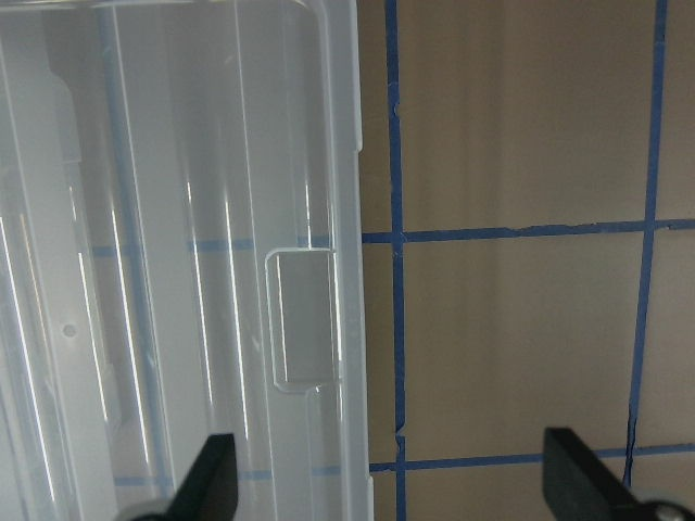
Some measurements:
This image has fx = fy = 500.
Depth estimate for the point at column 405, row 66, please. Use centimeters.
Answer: ~43.7 cm
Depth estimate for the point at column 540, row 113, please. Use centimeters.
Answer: ~44.9 cm
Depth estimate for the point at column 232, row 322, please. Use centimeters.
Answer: ~48.0 cm
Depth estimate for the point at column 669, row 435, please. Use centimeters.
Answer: ~52.5 cm
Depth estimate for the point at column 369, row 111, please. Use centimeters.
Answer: ~44.4 cm
